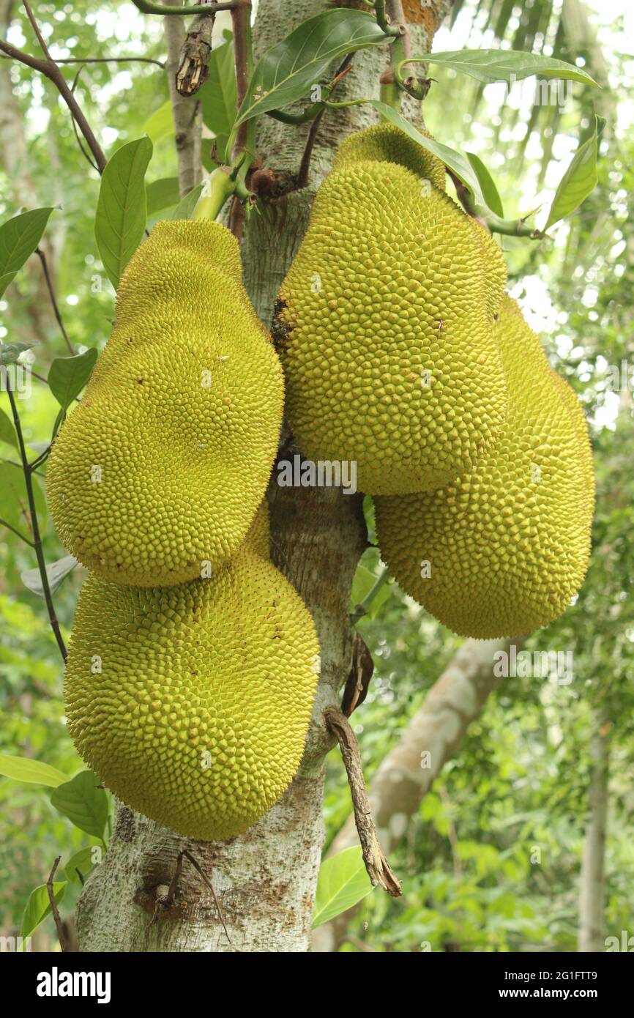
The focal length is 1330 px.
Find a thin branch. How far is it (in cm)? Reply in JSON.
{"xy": [36, 527], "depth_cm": 156.3}
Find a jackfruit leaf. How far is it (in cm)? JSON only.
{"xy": [508, 67], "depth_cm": 138.5}
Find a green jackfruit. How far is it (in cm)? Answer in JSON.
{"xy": [393, 324], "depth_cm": 127.1}
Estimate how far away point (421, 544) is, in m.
1.381
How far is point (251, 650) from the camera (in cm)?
123.4
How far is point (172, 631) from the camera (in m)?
1.222
